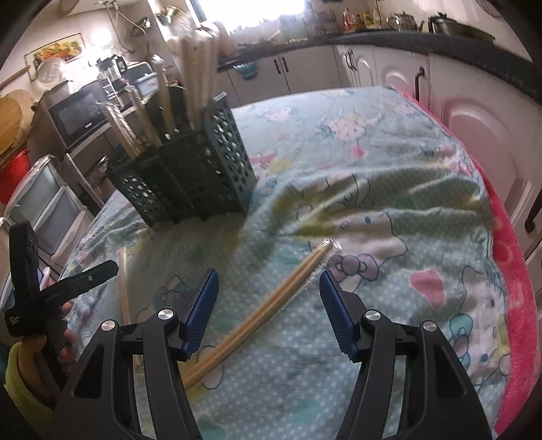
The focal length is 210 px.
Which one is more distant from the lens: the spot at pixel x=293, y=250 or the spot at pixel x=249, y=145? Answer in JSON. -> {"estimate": "spot at pixel x=249, y=145"}
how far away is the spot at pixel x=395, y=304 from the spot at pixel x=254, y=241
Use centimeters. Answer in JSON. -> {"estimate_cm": 13.3}
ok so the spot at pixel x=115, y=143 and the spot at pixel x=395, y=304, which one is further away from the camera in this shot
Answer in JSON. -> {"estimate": "spot at pixel x=115, y=143"}
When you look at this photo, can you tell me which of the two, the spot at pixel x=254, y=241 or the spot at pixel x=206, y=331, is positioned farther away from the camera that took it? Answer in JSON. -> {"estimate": "spot at pixel x=254, y=241"}
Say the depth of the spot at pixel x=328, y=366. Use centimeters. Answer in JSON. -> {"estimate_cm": 10.9}
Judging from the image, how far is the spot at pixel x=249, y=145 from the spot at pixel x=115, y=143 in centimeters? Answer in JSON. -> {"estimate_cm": 146.0}
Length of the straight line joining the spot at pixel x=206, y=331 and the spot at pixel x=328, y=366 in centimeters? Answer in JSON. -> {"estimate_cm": 10.1}
